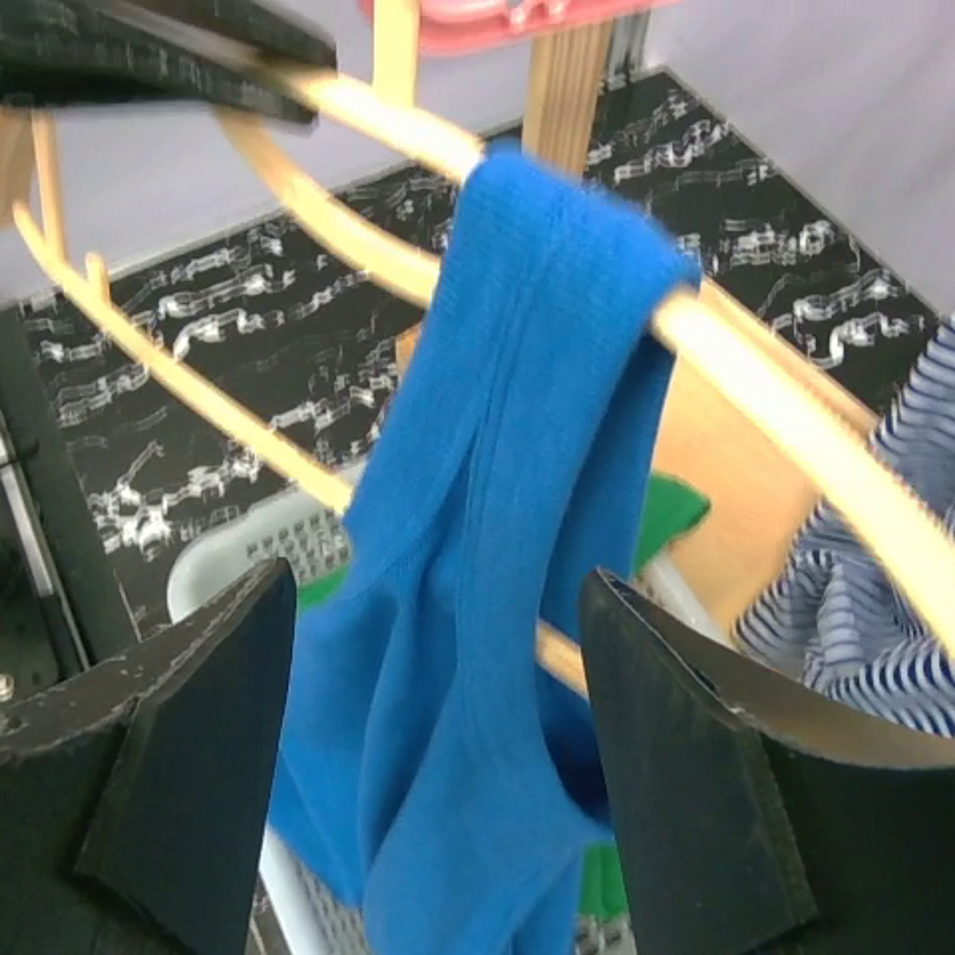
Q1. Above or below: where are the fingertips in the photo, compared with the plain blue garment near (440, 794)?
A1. In the photo, the fingertips are above the plain blue garment near (440, 794).

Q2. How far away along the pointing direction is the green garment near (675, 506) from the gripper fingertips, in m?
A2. 0.20 m from the fingertips.

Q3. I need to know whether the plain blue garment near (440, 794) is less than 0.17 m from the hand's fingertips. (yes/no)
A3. yes

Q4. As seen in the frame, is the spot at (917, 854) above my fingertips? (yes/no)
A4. No.

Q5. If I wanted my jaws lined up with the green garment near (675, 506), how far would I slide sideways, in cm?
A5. Just about 14 cm right.

